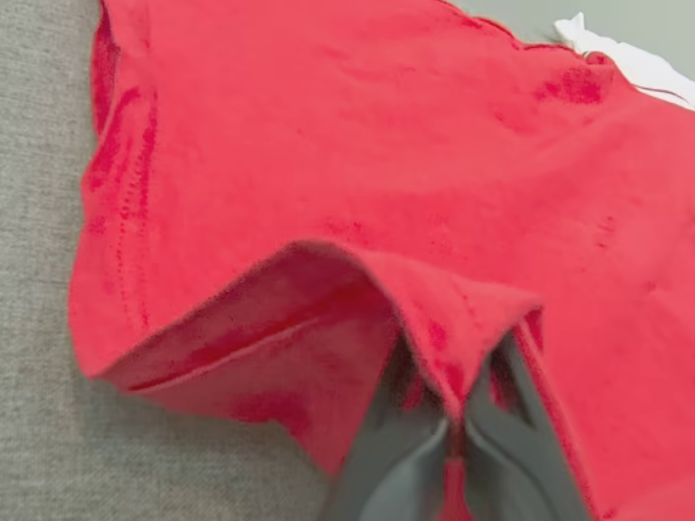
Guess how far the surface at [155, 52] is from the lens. Around 8.9 inches.
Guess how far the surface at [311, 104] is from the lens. Around 9.9 inches.
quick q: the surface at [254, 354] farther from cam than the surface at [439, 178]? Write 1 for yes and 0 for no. 0
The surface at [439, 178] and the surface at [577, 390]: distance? Around 3.6 inches.
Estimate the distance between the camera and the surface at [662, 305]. Around 10.0 inches.
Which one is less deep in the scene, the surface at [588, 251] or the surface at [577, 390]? The surface at [577, 390].
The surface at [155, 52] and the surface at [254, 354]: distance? Around 5.1 inches.
